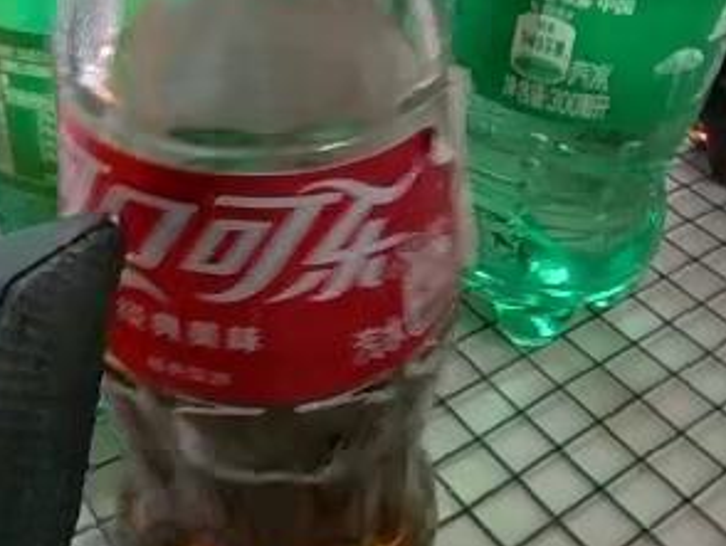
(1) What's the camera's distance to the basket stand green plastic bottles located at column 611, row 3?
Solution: The basket stand green plastic bottles located at column 611, row 3 sits about 17.5 cm away.
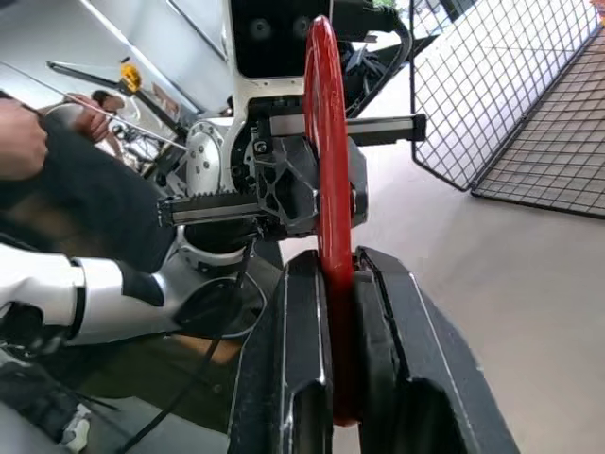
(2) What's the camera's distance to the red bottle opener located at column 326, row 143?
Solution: The red bottle opener located at column 326, row 143 sits about 7.7 cm away.
